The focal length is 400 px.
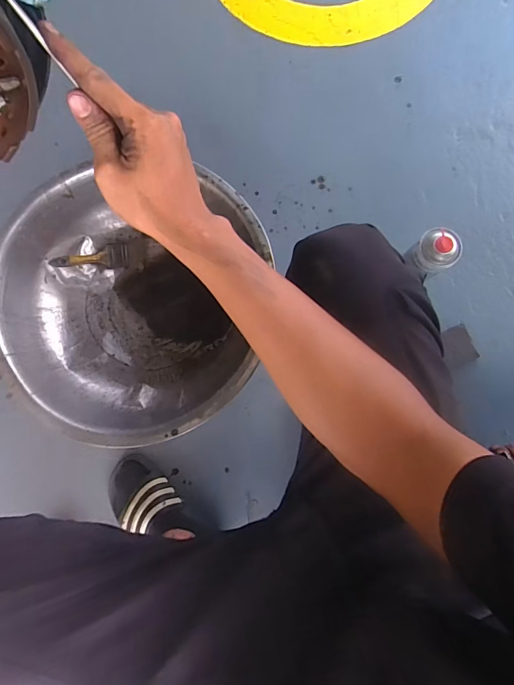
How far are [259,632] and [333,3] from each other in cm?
110.1

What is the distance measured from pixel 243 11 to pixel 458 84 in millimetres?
507

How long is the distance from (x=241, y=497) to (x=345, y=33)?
3.267 ft

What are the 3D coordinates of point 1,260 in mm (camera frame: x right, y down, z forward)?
(-454, -148, 705)

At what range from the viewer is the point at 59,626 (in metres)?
0.370

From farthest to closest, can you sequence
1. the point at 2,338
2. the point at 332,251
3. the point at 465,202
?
the point at 465,202 → the point at 2,338 → the point at 332,251

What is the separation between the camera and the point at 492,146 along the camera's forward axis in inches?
30.39

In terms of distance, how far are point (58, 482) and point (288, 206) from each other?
73.4 centimetres

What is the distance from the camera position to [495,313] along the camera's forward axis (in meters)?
0.815

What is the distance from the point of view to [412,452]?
0.299 m

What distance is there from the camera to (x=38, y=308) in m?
0.783

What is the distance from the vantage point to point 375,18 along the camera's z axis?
31.24 inches

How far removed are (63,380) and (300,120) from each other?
72.5cm

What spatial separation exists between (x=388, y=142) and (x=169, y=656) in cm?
86.7

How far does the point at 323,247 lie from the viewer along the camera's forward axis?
36.0cm

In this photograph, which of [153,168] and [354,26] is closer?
[153,168]

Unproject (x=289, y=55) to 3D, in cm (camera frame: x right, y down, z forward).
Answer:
(7.1, -64.2, 82.1)

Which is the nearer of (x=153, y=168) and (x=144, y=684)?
(x=153, y=168)

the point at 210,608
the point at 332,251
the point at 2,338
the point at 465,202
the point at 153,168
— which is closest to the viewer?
the point at 153,168

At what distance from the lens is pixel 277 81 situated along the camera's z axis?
83.6 centimetres

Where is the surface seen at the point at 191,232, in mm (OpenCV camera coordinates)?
(-51, -86, 304)

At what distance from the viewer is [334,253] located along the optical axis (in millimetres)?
355
